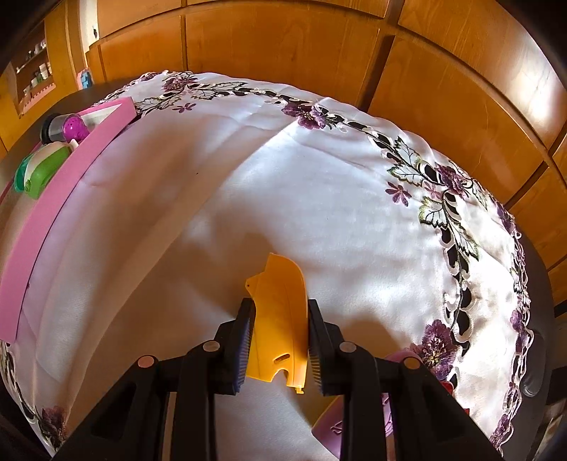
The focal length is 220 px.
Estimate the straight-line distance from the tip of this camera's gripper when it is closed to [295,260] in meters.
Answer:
0.03

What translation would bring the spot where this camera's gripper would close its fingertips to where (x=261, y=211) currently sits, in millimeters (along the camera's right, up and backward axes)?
(-13, 61, -22)

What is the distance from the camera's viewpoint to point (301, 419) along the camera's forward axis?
92 mm

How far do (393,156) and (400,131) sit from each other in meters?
0.08

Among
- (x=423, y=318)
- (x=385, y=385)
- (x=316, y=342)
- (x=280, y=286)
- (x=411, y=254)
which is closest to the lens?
(x=385, y=385)

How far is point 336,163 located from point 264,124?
8.7 centimetres

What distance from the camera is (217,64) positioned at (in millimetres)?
310

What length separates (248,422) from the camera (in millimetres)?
88

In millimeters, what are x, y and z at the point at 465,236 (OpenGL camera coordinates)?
(202, 12, -172)

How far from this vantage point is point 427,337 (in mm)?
121

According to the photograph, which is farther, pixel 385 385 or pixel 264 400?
pixel 264 400

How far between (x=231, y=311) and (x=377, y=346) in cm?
9.2

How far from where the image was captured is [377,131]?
9.03 inches

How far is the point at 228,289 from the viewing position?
4.85 inches

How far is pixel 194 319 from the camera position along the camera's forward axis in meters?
0.11

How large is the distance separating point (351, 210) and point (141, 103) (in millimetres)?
325

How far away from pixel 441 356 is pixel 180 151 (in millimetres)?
275

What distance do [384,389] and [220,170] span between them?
0.18 metres

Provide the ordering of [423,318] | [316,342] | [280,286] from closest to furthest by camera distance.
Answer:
[316,342] < [280,286] < [423,318]

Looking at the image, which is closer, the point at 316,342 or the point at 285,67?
the point at 316,342

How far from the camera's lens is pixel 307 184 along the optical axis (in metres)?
0.17

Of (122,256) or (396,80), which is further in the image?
(396,80)

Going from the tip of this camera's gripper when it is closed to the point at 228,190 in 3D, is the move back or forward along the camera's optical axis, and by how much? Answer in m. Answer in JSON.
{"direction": "forward", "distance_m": 0.025}

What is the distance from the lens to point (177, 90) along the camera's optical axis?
0.25 metres

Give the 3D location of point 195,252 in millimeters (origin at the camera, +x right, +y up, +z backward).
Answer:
(-52, -3, -130)

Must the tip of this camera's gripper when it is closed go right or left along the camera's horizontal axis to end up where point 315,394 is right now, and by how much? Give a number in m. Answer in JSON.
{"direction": "right", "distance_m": 0.019}

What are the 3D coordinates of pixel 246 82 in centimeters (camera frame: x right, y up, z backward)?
(-5.0, 25.7, -26.5)
